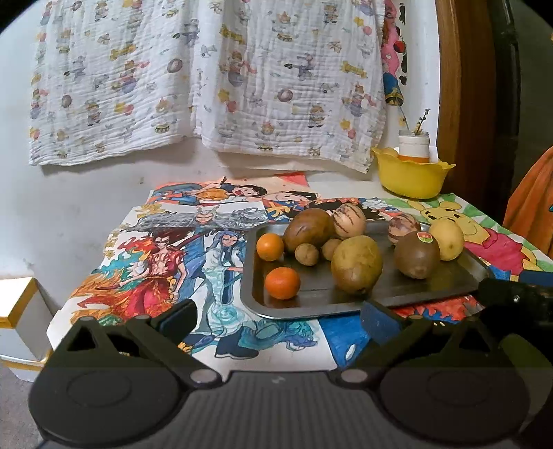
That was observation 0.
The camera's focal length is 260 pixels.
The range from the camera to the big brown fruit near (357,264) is 223 mm.
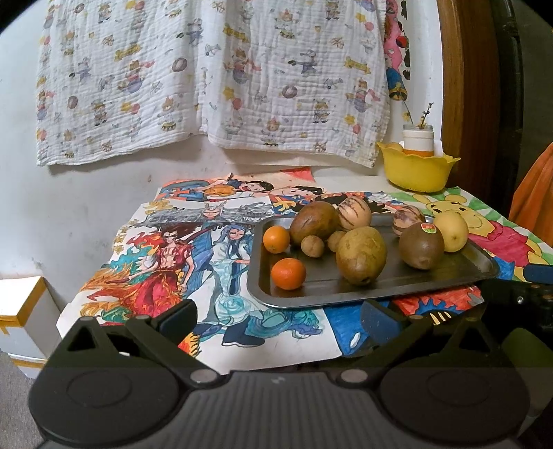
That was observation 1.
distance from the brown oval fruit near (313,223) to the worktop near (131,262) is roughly 239 mm
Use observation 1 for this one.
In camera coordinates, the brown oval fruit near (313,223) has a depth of 313 mm.
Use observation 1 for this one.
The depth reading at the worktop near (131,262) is 289 mm.
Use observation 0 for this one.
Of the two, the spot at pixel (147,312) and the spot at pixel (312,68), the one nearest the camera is the spot at pixel (147,312).
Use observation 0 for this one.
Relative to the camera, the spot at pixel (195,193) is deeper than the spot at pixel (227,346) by 347 mm.
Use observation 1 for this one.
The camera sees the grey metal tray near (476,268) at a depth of 259 mm.
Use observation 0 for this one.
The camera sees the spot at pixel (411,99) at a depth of 596 mm.
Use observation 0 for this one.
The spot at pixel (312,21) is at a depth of 442 mm.
